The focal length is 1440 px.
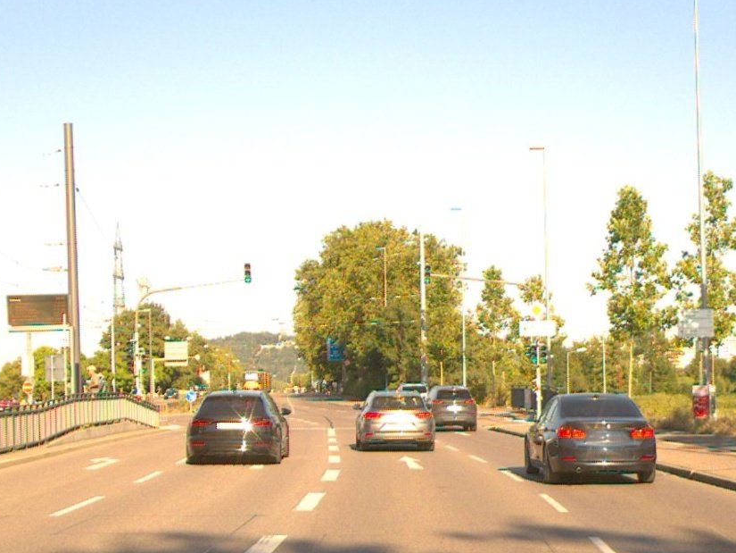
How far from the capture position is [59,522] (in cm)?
1685

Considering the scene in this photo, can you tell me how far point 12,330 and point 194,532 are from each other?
84.9 feet

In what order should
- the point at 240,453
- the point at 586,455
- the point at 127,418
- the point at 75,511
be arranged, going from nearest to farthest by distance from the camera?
1. the point at 75,511
2. the point at 586,455
3. the point at 240,453
4. the point at 127,418

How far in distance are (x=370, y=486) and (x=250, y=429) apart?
5.84 m

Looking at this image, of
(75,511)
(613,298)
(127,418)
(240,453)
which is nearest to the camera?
(75,511)

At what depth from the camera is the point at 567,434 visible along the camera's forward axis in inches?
880

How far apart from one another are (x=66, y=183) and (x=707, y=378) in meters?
19.3

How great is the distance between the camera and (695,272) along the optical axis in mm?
44169

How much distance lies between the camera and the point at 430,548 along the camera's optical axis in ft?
45.1

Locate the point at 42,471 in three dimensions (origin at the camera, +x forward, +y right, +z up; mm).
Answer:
(26797, -5980, -3420)

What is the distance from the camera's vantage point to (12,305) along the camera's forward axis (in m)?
40.1

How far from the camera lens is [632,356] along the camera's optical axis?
55631mm

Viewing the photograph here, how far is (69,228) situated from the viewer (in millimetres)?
42679

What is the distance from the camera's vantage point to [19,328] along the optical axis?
40222 millimetres

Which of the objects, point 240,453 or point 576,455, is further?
point 240,453

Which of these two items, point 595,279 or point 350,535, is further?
point 595,279

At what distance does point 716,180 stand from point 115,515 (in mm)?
30910

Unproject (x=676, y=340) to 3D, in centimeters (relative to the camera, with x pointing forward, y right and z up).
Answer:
(4432, 960, -188)

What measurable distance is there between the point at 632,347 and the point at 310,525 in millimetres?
41155

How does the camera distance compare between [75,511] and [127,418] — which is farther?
[127,418]

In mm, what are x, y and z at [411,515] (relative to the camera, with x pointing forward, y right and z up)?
(17217, 527, -2744)

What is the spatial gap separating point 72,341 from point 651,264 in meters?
24.3

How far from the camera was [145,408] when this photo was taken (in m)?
54.3
